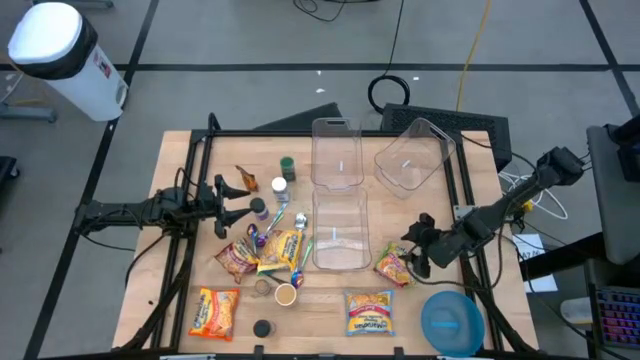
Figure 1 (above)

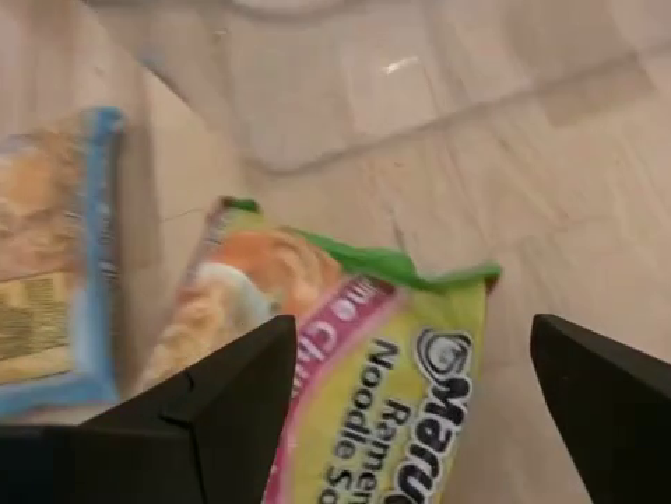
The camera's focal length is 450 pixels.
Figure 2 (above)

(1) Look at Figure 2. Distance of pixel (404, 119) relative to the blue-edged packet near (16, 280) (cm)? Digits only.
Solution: 18.0
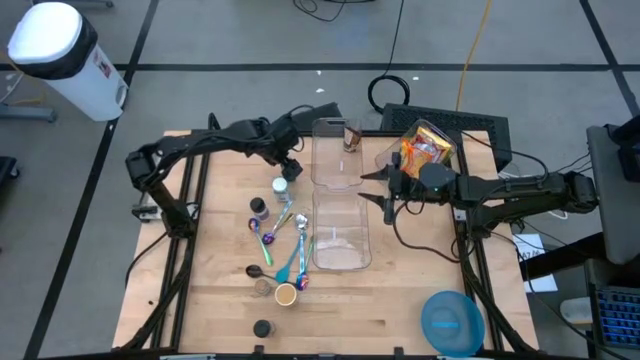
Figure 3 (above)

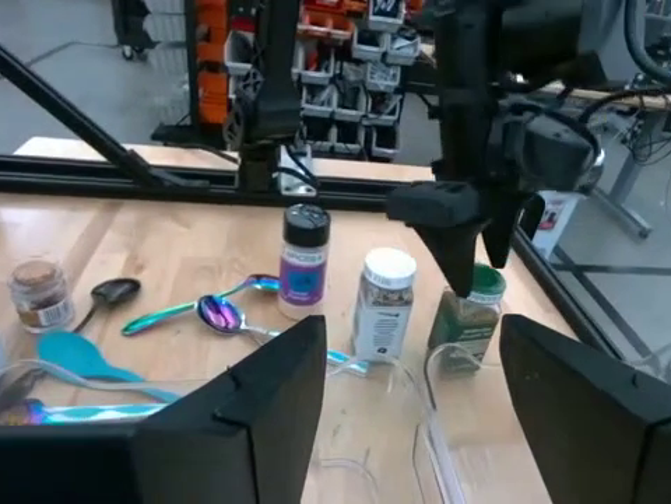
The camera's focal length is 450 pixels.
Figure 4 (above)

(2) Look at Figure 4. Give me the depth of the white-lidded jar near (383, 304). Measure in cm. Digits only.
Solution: 38.5
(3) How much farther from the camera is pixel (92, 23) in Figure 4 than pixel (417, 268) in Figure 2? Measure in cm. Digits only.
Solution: 384.5
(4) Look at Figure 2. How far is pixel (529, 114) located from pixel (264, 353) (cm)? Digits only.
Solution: 17.4
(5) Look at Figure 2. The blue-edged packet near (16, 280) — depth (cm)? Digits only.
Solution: 19.1
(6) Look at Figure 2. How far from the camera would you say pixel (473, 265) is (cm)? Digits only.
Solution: 18.2
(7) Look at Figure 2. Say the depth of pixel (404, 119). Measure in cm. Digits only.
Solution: 21.5
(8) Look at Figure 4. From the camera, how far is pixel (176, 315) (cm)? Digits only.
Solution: 46.0
